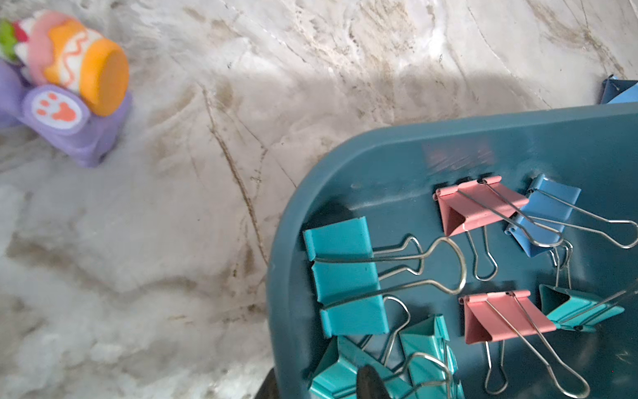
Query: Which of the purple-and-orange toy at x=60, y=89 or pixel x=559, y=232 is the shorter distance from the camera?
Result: The purple-and-orange toy at x=60, y=89
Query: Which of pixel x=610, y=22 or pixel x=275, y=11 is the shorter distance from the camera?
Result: Pixel x=275, y=11
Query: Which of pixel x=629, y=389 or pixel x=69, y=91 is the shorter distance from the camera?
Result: Pixel x=69, y=91
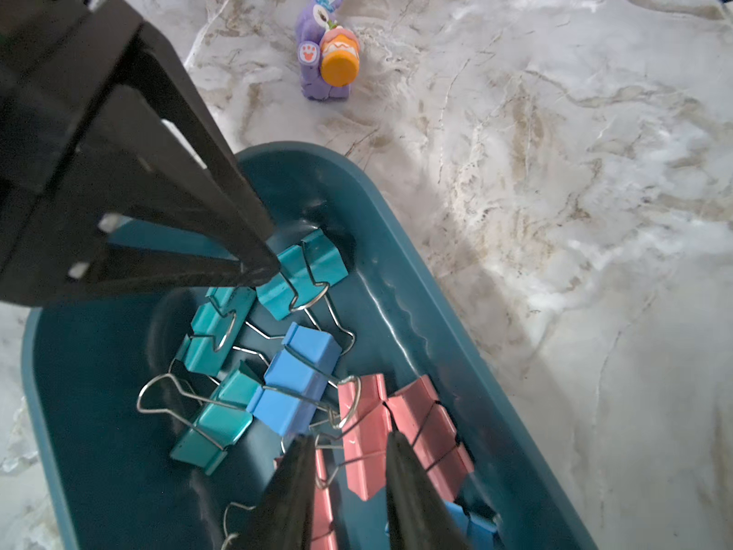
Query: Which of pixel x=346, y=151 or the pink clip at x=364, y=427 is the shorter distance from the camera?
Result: The pink clip at x=364, y=427
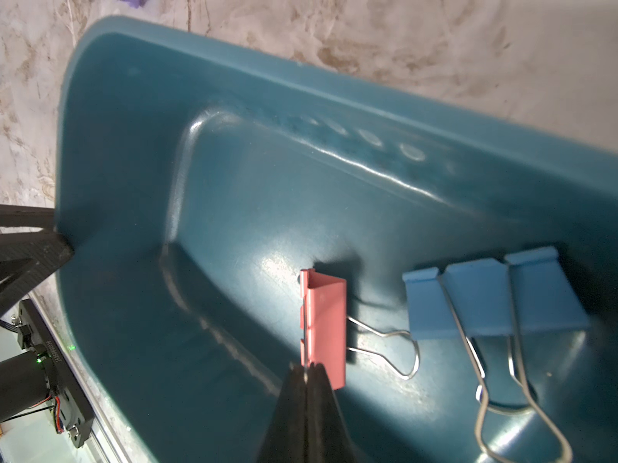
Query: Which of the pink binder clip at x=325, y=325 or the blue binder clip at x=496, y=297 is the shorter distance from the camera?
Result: The blue binder clip
